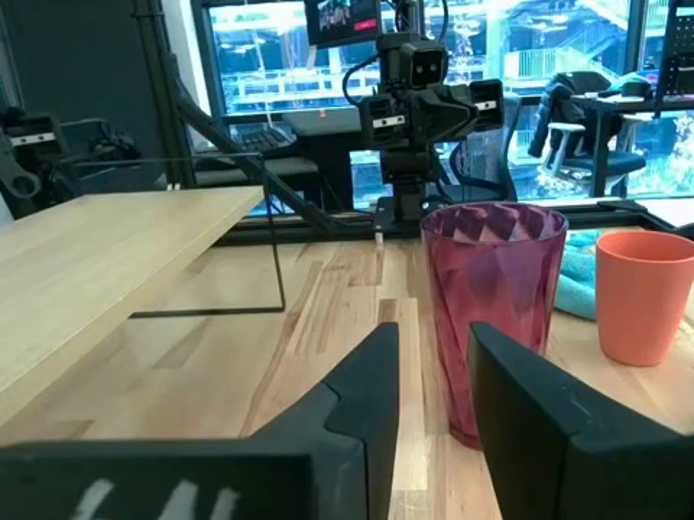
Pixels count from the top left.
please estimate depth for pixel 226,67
3568 mm
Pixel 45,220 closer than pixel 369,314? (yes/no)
yes
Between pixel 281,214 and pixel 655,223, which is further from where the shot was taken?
pixel 281,214
